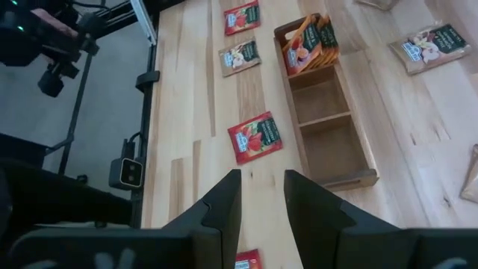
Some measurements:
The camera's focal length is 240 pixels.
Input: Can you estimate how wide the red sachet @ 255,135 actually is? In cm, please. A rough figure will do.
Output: 7
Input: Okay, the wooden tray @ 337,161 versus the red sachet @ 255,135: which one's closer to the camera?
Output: wooden tray
